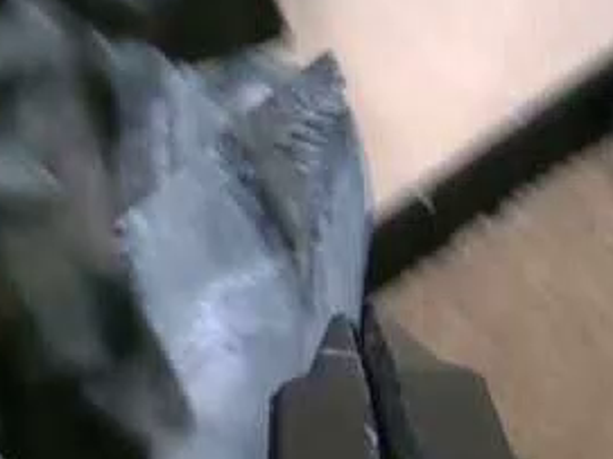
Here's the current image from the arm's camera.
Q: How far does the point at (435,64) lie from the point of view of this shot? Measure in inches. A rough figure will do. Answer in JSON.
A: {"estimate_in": 22}
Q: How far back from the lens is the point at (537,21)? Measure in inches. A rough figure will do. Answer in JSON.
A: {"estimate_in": 22}
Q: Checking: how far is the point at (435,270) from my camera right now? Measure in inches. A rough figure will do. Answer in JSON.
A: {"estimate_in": 22}
